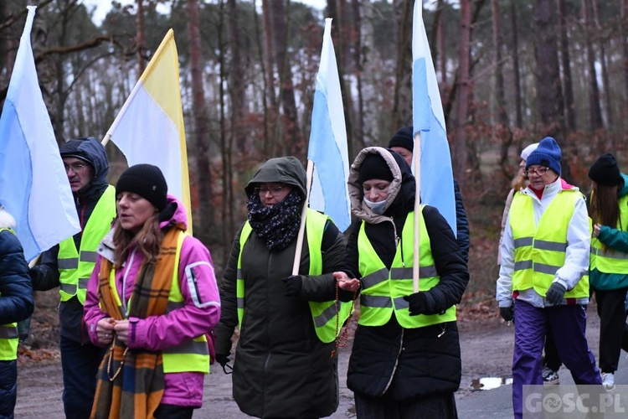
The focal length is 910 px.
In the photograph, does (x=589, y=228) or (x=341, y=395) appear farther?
(x=341, y=395)

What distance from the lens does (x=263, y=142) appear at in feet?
74.5

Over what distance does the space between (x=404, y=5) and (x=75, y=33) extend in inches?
594

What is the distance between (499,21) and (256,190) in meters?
29.4

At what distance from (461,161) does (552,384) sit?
10.4 meters

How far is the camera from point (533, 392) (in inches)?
266

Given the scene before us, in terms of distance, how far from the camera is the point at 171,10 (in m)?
20.1

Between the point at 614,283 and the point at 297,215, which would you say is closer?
the point at 297,215

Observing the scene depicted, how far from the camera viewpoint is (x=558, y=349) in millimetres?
6832

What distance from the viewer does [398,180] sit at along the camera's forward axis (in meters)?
5.18

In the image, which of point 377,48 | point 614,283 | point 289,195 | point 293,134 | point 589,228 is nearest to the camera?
point 289,195

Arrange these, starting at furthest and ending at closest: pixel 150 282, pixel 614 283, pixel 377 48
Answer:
1. pixel 377 48
2. pixel 614 283
3. pixel 150 282

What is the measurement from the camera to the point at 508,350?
11.4 m

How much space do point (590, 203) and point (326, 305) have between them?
12.6ft

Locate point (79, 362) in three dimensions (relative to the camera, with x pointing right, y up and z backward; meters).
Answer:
(-1.52, -0.99, -5.89)

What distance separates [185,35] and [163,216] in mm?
24539

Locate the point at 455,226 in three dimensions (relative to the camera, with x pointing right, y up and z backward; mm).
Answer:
(1030, -125, -6570)

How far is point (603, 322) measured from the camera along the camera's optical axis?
8156mm

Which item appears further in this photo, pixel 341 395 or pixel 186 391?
pixel 341 395

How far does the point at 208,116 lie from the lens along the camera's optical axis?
22562mm

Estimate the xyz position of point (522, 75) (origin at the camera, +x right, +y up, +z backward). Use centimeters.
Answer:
(970, 620, -4203)

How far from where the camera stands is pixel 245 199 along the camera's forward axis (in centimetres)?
2330

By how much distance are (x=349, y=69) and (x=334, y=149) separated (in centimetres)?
2264
